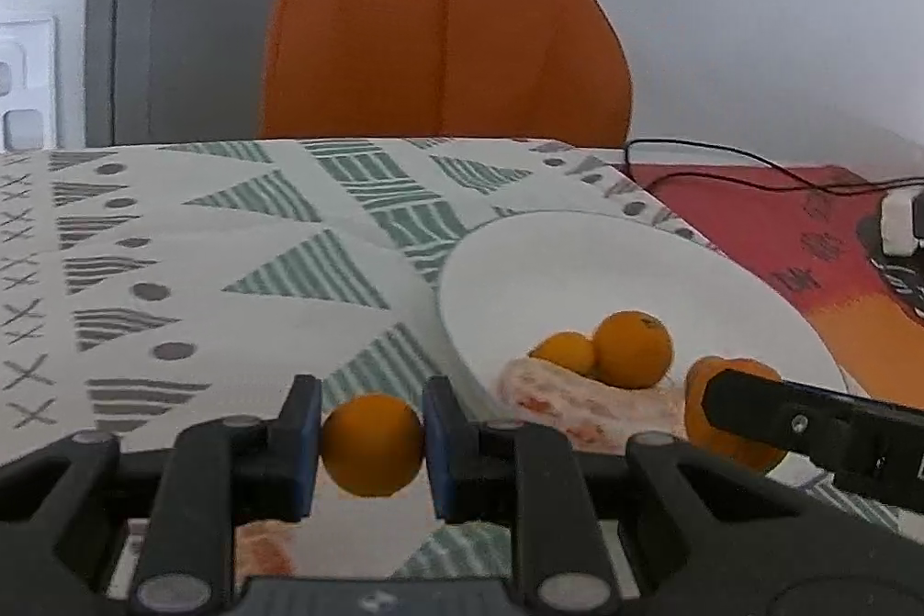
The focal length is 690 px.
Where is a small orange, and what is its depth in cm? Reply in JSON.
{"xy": [374, 431], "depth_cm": 12.6}
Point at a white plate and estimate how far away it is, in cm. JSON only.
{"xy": [522, 278], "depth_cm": 33.2}
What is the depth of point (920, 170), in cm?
64.3
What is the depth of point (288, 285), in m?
0.331
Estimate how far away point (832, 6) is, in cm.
73.6
